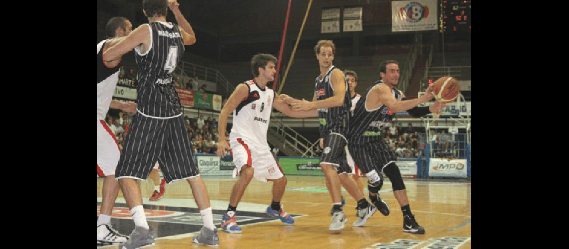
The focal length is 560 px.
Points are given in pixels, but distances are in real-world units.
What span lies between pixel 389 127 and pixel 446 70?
536cm

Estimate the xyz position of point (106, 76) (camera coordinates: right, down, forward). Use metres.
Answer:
(-1.54, -0.42, 4.89)

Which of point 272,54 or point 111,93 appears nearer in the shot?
point 111,93

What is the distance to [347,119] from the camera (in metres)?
6.59

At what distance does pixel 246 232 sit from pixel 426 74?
2406cm

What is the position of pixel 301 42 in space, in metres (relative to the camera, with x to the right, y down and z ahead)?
(0.98, -4.84, 32.97)

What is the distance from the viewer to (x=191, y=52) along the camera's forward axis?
3250 cm

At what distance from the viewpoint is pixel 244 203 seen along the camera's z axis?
9484 millimetres

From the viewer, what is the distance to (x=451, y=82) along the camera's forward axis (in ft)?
19.6

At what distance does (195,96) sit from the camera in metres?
26.2

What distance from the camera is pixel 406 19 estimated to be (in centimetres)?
2472

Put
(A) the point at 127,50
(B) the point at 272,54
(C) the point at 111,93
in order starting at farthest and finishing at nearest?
(B) the point at 272,54 > (C) the point at 111,93 > (A) the point at 127,50

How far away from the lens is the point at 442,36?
1190 inches

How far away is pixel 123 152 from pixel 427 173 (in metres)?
17.9

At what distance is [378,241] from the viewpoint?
5270 mm

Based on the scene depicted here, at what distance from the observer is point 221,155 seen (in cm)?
572

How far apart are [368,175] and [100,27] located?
22074mm

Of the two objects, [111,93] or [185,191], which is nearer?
[111,93]

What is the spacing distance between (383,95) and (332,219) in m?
1.50

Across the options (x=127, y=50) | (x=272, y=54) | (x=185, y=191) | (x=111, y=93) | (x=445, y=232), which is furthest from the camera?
(x=272, y=54)

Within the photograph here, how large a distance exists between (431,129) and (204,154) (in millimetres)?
10792

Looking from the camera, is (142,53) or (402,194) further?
(402,194)

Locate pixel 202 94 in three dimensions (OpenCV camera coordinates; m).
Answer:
(-3.87, -1.43, 26.69)
